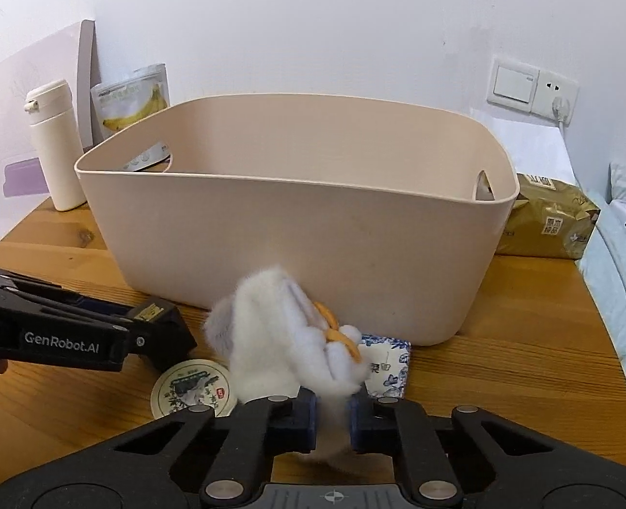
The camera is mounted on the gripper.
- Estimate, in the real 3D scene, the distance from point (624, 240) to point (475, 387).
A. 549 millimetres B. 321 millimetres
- B
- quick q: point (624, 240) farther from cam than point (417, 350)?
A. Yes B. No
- A
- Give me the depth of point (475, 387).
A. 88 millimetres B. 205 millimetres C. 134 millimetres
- B
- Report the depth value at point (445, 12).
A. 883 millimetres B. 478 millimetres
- B
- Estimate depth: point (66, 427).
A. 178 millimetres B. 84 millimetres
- A
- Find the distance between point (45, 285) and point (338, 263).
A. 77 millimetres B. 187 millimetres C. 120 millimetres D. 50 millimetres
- B
